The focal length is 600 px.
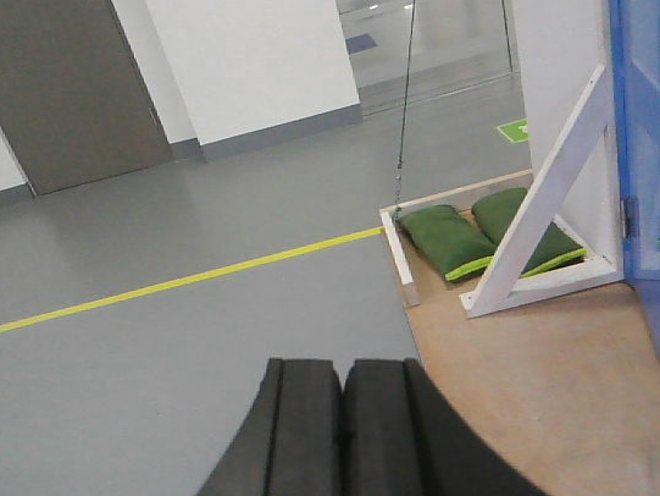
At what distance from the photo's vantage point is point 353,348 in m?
1.627

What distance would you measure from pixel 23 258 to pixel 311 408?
3254 millimetres

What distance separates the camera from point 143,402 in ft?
5.514

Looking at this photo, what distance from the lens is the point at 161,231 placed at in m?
2.790

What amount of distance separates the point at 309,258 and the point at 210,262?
44.2 centimetres

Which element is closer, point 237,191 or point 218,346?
point 218,346

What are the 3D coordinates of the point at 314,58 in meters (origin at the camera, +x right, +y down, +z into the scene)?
(-0.085, -1.046, 3.304)

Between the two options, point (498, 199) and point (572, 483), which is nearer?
point (572, 483)

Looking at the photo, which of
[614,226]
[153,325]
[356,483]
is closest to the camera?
[356,483]

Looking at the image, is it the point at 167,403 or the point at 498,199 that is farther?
the point at 498,199

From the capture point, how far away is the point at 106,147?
12.305 ft

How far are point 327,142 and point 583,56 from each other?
1983 millimetres

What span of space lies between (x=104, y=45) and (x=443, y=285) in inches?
106.24

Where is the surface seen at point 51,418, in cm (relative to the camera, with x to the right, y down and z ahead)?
(-78.8, 48.4, 174.0)

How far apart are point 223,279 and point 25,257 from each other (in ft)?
4.527

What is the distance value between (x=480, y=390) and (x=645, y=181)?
559mm

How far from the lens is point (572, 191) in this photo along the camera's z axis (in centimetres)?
168.2

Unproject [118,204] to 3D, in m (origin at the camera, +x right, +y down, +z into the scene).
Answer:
(-1.155, -0.238, 3.333)

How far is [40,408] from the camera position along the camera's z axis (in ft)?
5.902

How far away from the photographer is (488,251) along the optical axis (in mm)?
1717

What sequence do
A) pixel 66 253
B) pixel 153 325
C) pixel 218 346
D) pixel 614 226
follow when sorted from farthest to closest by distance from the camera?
pixel 66 253 → pixel 153 325 → pixel 218 346 → pixel 614 226

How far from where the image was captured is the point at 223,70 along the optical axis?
3322 millimetres

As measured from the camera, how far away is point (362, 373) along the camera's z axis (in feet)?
0.355
